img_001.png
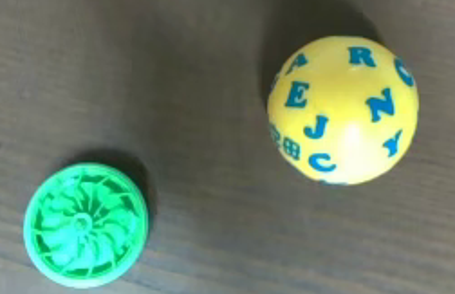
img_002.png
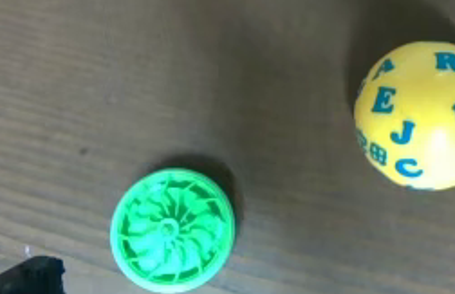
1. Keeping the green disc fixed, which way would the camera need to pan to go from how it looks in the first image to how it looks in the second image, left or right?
left
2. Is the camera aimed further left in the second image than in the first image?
yes
